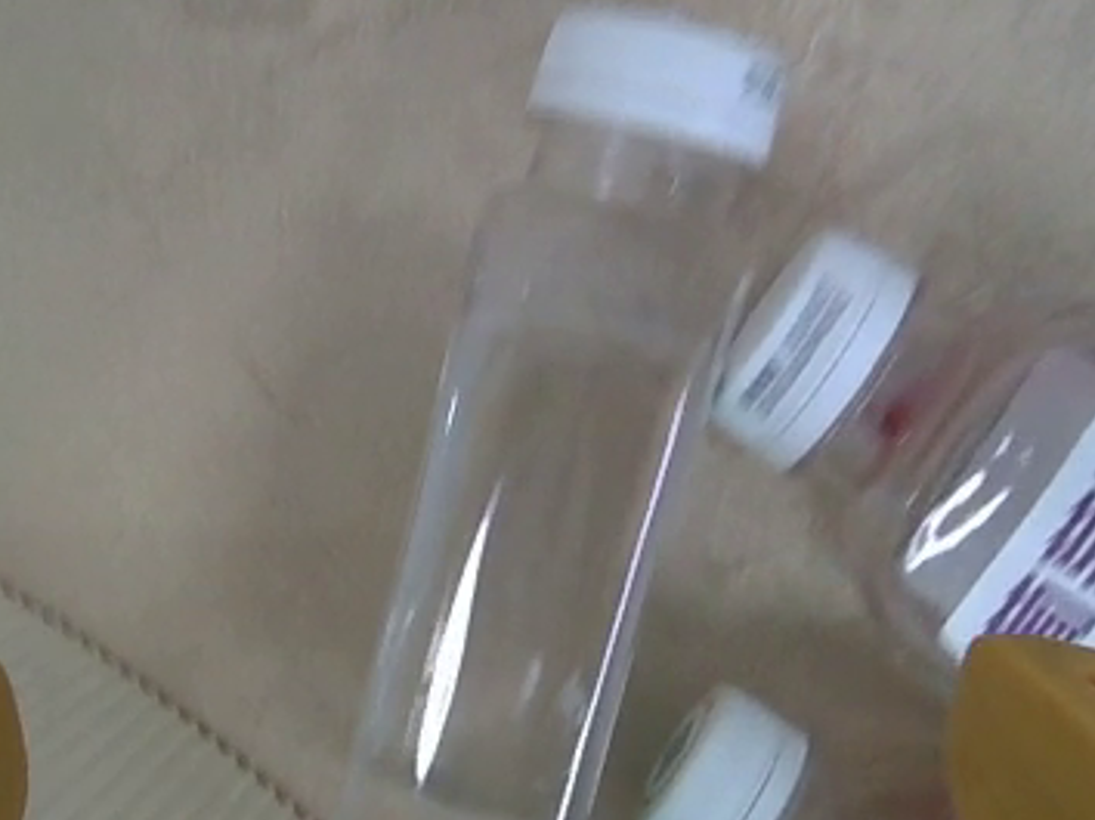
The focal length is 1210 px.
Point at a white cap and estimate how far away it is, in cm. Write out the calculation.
Location: (657, 75)
Opposite edges: (546, 48), (777, 105)
Size in the image = sqrt((777 - 546)^2 + (105 - 48)^2) = 238 px
Physical size ≈ 3.8 cm
Distance from the camera = focal length * physical size / size in the image = 1210 * 3.8 / 238 = 19.3 cm
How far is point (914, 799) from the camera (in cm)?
22.3
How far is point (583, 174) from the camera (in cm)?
19.0
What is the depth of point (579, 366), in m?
0.190
